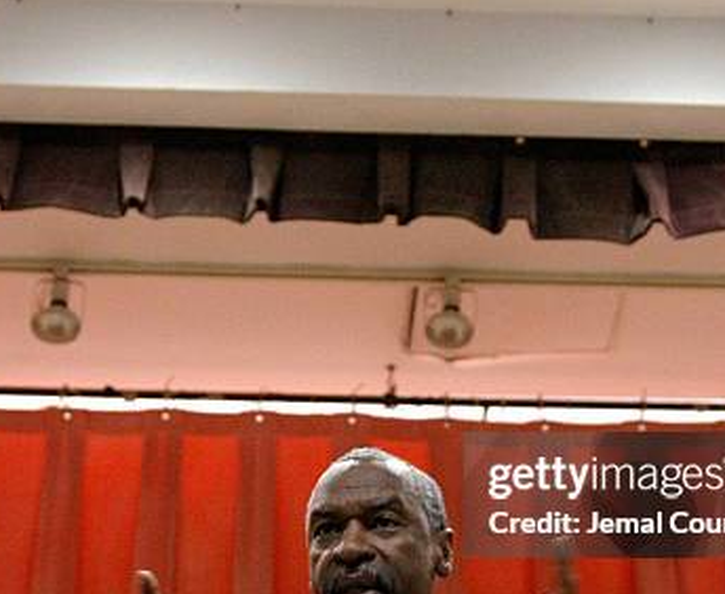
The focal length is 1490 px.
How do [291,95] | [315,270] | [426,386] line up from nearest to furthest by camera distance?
[291,95] < [315,270] < [426,386]

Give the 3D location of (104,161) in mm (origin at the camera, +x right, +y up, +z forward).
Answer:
(-521, 274, 3009)

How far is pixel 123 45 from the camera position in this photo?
2895mm

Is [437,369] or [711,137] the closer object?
[711,137]

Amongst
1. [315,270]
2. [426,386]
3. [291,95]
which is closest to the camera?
[291,95]

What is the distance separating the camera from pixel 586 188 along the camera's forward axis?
120 inches

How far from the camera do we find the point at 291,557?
12.7ft

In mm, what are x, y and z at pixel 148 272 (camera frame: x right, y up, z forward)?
(-507, 57, 3530)

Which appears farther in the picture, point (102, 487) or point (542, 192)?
point (102, 487)

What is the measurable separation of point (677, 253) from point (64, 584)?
1.74 metres

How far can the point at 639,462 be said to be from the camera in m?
2.89

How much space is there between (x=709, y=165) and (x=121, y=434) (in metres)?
1.77

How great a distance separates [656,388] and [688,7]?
4.92 ft

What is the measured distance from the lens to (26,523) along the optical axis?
3.88 meters

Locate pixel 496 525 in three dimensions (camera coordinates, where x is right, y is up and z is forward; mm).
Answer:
(279, -478, 3112)

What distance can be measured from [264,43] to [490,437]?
1386 millimetres

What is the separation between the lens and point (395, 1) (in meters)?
2.91

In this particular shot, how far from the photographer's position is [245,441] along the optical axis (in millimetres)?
3974

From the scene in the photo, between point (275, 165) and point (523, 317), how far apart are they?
1042mm

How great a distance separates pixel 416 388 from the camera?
4.16 meters

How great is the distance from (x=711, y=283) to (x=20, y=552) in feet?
6.15

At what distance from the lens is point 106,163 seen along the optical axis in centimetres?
301
